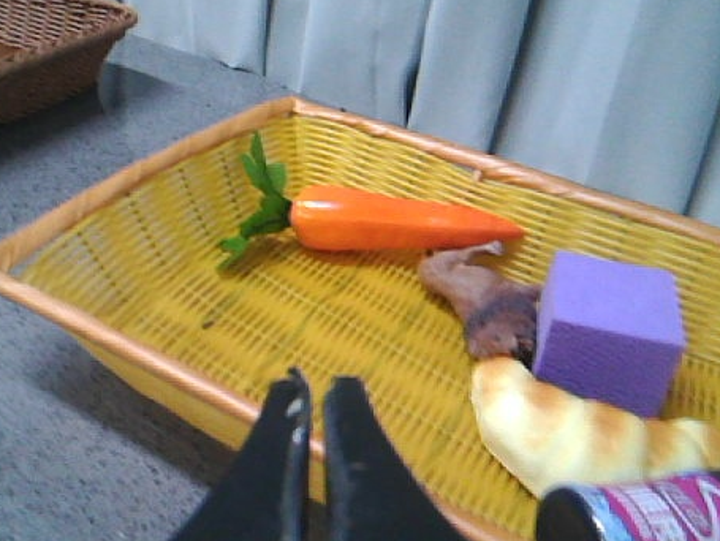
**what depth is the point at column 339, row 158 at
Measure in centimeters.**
Roughly 52.7 cm.

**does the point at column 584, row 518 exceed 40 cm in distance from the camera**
No

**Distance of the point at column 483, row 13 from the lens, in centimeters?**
Approximately 61.9 cm.

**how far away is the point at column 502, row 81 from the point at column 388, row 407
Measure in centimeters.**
About 36.5 cm apart.

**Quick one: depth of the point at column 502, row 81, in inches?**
25.6 in.

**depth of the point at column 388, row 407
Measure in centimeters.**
Roughly 38.5 cm from the viewpoint.

